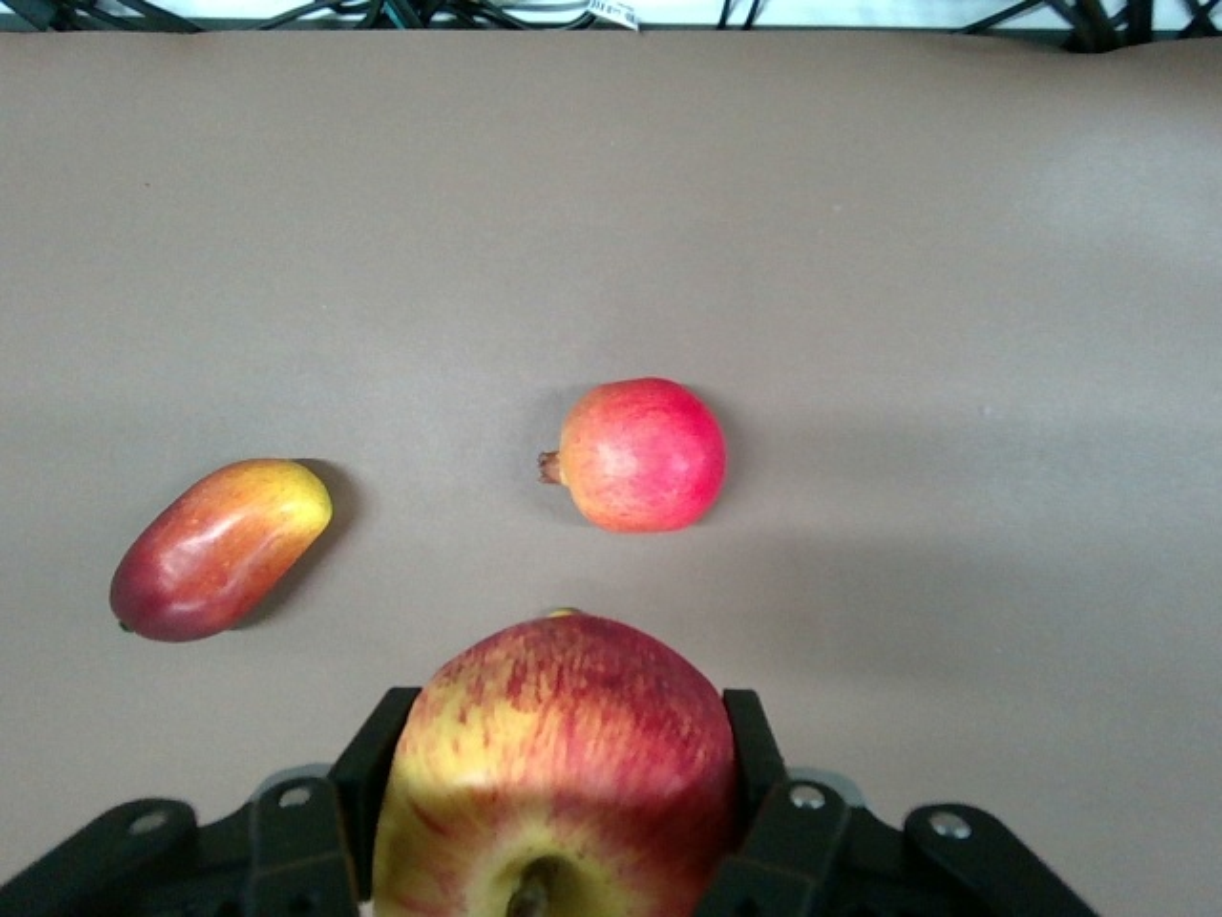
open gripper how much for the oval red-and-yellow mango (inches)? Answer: 2.4
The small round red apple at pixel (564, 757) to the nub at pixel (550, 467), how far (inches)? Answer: 9.3
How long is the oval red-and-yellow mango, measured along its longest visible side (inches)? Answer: 4.4
